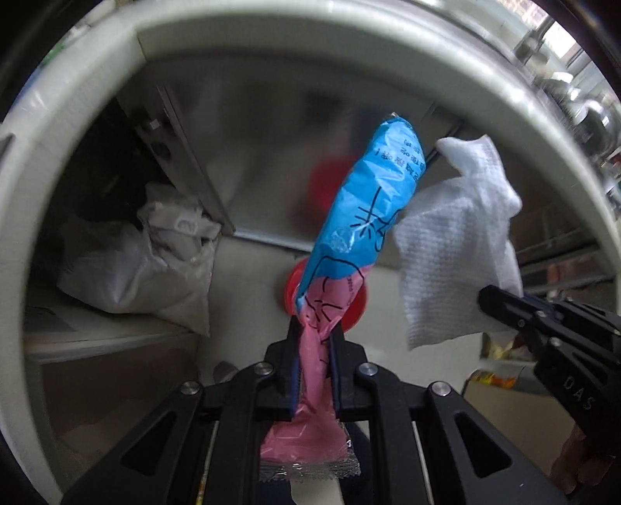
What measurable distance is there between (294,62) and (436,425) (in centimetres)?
24.5

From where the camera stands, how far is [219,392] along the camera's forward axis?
68mm

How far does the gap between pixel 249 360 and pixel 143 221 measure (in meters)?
0.525

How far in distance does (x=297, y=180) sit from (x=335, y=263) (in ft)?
0.981

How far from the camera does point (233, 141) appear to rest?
0.289 meters

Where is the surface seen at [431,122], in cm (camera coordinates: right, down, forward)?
(11.6, -13.6, 18.3)

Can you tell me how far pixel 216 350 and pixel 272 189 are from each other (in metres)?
0.560

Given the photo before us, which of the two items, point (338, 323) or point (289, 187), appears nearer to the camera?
point (338, 323)

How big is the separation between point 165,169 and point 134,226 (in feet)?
0.475

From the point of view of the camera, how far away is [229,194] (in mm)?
468

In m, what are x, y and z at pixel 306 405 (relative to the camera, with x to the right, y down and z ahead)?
(-0.003, 0.060, 0.084)

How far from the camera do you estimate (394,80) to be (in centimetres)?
14.6

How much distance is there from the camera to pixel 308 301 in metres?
0.108

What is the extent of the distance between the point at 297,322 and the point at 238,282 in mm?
682

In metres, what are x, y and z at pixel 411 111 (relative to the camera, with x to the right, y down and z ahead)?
(0.094, -0.141, 0.178)

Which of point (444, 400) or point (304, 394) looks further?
point (304, 394)

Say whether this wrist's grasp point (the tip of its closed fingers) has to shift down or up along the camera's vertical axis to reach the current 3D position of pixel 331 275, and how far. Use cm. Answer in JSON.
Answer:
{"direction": "up", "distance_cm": 2.8}

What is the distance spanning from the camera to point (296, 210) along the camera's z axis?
1.611 ft

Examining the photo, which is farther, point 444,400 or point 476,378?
point 476,378

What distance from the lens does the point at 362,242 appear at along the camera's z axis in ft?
0.338

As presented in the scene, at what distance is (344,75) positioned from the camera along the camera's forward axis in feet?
0.513

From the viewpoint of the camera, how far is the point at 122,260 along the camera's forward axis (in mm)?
341

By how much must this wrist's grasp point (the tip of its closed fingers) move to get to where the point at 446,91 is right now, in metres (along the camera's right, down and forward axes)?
(0.112, -0.175, 0.006)

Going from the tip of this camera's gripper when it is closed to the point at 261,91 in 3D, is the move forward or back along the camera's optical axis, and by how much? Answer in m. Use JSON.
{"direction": "forward", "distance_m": 0.062}

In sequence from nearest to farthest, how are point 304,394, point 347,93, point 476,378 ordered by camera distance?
point 304,394
point 347,93
point 476,378

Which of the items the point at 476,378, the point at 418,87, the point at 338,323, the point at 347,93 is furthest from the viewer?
the point at 476,378

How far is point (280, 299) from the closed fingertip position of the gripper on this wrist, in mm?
641
